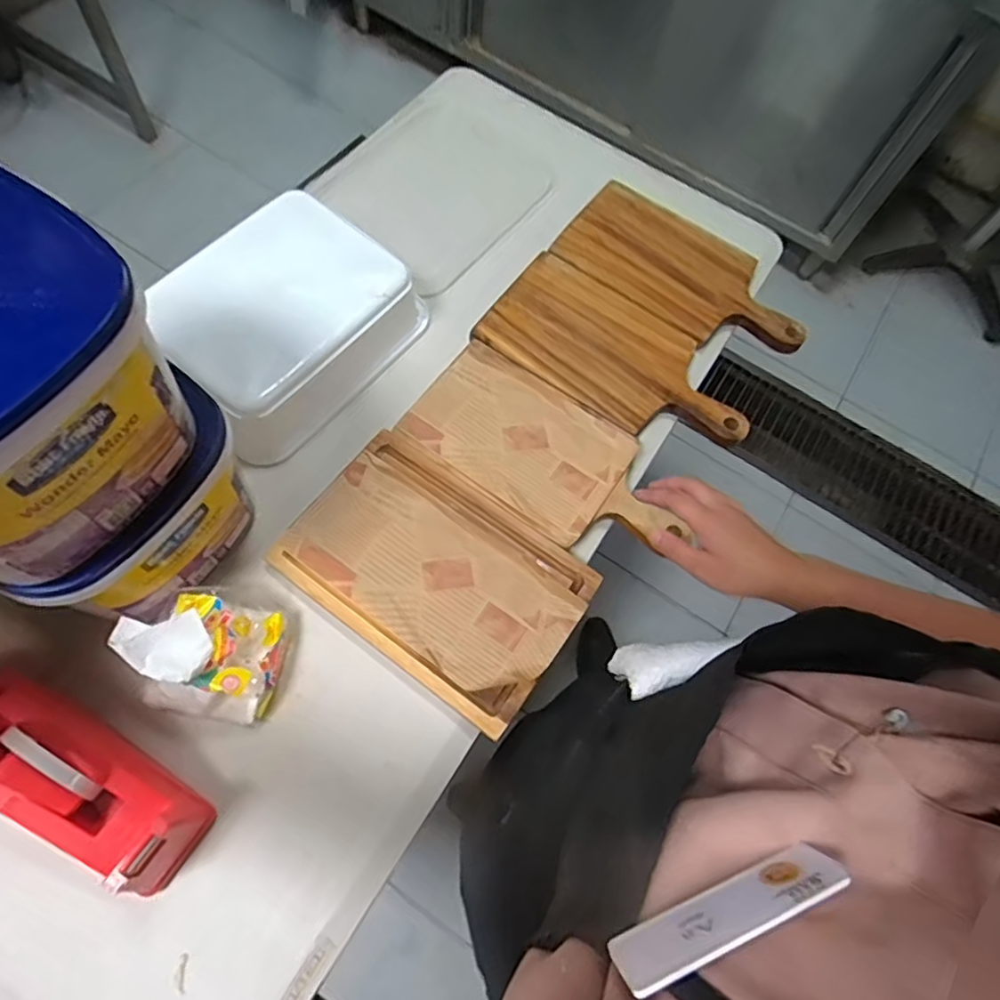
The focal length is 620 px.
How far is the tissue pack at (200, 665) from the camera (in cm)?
55.4
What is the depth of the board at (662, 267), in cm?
82.6
